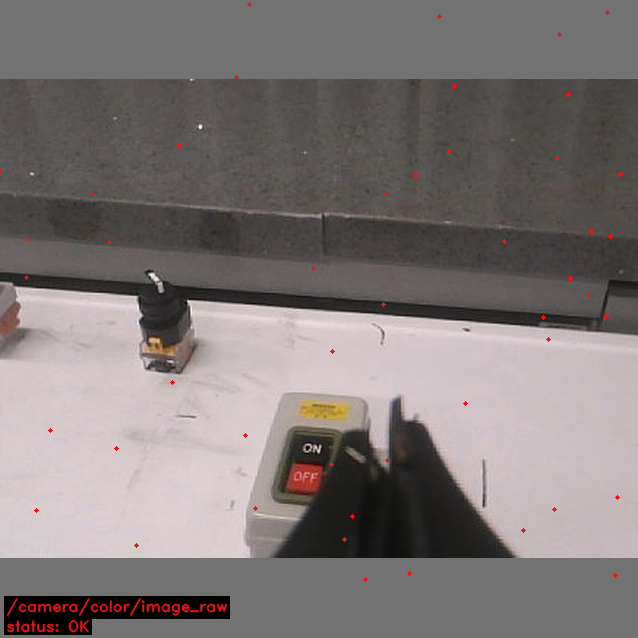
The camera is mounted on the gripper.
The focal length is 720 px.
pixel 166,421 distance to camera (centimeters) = 50.7
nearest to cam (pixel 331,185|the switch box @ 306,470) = switch box @ 306,470
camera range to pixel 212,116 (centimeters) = 69.8
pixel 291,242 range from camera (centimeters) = 55.8
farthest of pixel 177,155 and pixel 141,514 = pixel 177,155
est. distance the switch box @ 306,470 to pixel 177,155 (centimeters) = 33.8
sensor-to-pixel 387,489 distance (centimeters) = 9.2
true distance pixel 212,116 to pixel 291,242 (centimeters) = 21.1
